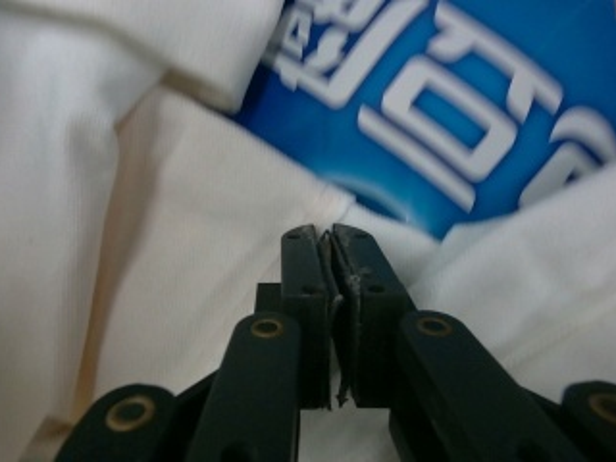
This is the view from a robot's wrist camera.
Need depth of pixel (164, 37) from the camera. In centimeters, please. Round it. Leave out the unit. 10
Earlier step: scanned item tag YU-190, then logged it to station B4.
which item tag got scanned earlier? YU-190
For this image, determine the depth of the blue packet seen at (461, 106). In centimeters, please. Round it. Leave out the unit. 10
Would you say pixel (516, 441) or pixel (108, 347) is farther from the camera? pixel (108, 347)
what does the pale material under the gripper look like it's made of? Woven fabric
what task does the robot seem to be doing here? Handling or moving the cloth
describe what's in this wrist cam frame A black two-finger gripper points at rumpled off-white fabric, with a shiny blue item bearing large white lettering partly in view at the top.
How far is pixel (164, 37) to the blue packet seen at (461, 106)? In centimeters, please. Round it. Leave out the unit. 7
